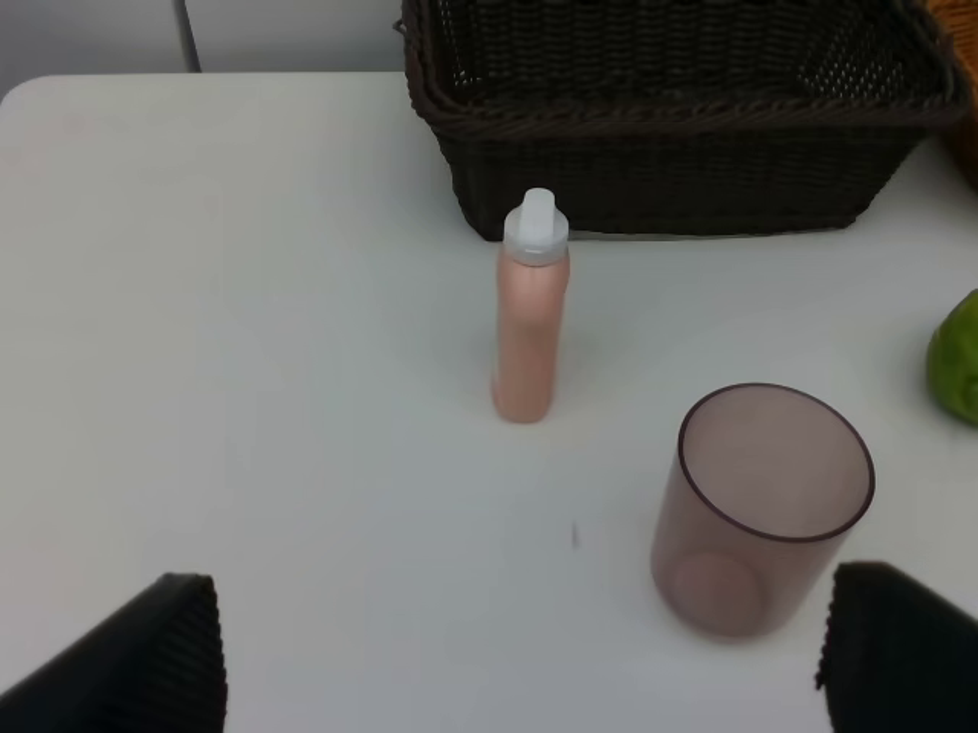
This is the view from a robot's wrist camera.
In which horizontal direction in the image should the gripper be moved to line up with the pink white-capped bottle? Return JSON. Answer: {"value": "right"}
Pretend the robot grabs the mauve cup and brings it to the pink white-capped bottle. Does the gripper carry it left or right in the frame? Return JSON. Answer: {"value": "left"}
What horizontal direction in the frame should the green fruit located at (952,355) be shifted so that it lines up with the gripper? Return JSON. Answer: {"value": "left"}
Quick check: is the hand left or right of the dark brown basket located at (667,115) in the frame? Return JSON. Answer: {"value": "left"}
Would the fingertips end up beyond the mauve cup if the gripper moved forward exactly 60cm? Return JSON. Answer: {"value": true}
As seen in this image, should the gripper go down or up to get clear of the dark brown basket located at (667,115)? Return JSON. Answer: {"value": "down"}
